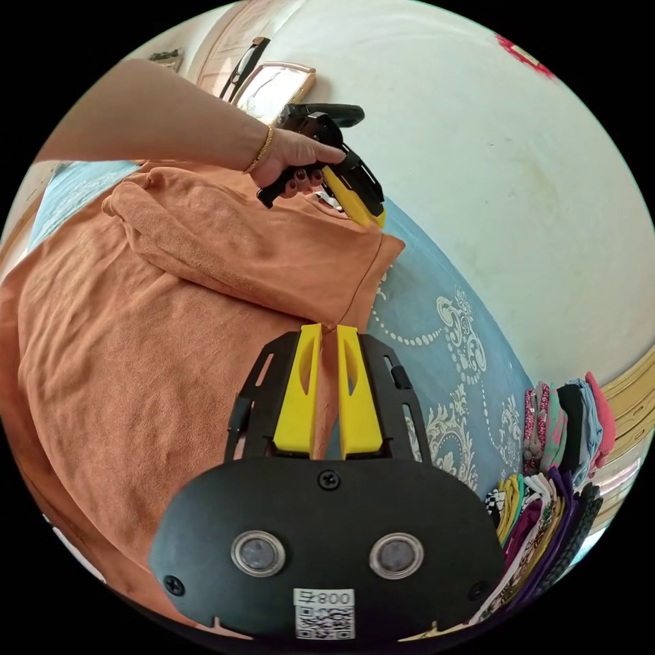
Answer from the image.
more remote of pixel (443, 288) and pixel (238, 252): pixel (443, 288)
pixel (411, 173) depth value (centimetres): 57.5
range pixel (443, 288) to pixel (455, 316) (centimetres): 10.2
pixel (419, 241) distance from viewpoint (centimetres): 61.1
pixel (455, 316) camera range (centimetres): 51.1
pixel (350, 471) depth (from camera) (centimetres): 4.7
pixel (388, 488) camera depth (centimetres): 4.2
